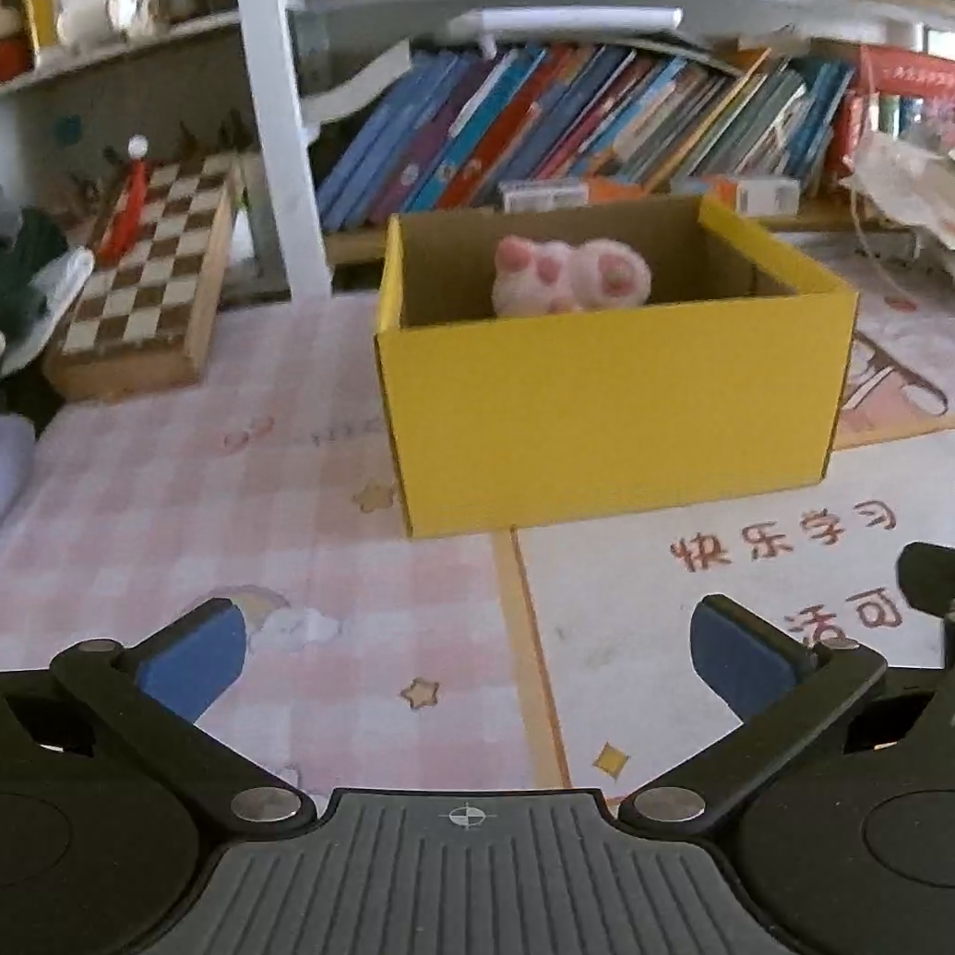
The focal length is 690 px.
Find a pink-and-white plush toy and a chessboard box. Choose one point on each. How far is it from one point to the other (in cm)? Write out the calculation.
Pink-and-white plush toy: at (572, 276), depth: about 44.0 cm
Chessboard box: at (146, 280), depth: about 55.3 cm
Difference in the image plane: about 35.6 cm
Depth difference = 55.3 - 44.0 = 11.3 cm
Straight-line distance = sqrt(difference in the image plane^2 + depth difference^2) = sqrt(35.6^2 + 11.3^2) = 37.4 cm
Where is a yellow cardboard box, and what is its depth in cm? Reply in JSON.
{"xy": [616, 400], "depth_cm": 32.1}
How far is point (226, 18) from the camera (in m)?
0.57
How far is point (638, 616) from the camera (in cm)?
30.2
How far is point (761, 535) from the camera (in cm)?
33.7
